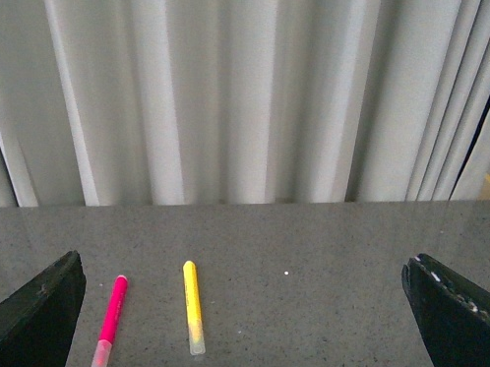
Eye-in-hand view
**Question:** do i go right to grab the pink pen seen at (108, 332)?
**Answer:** no

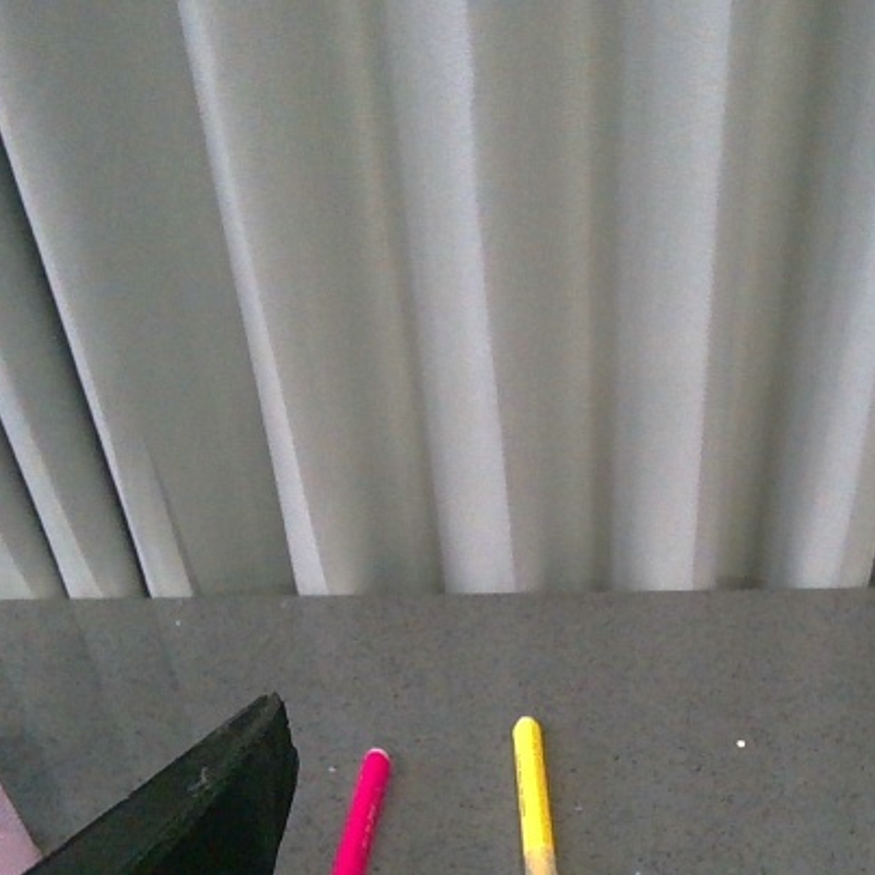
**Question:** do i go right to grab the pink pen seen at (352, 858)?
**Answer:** no

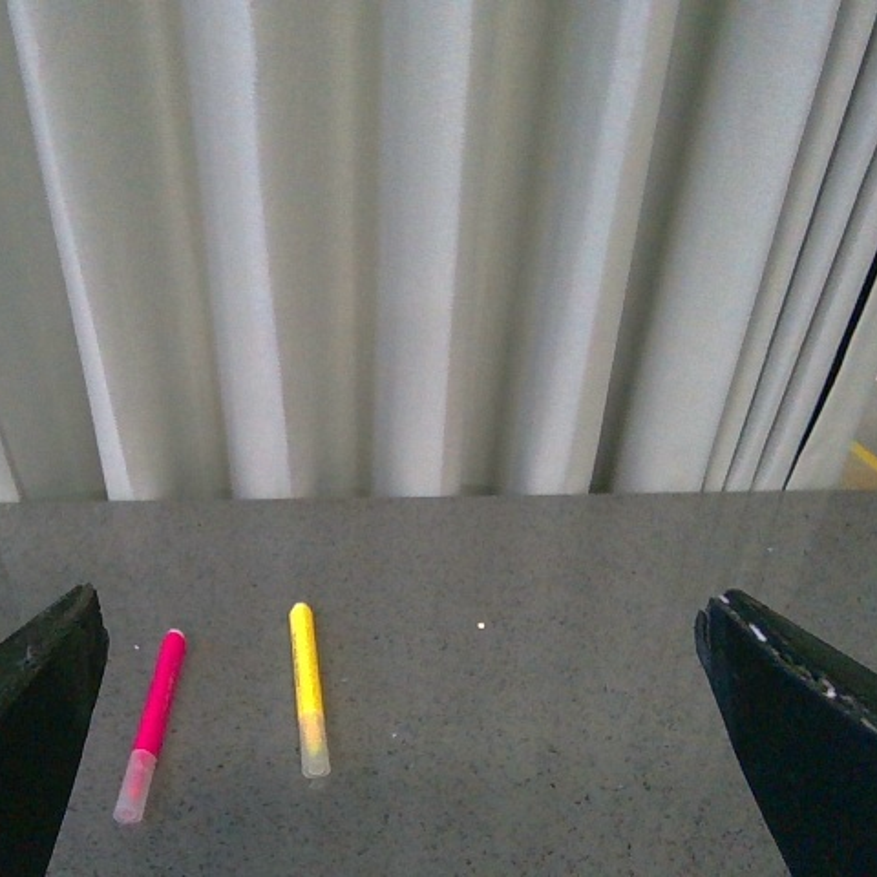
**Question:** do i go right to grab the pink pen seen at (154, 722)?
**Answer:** no

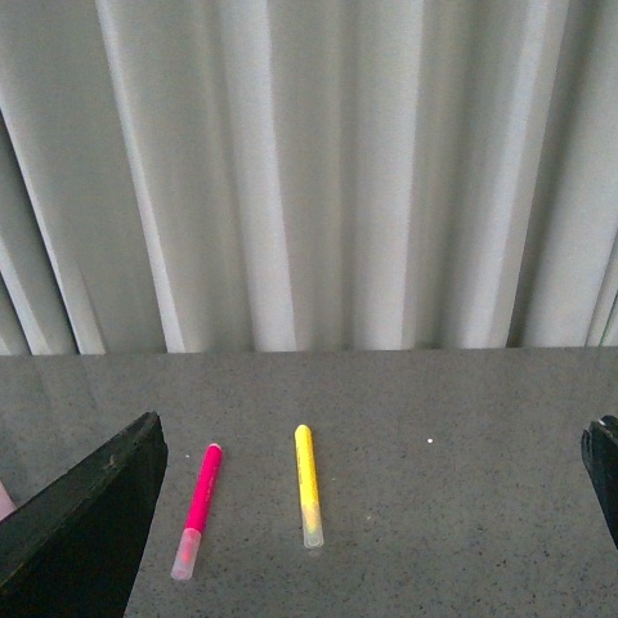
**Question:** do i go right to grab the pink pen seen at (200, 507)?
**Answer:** no

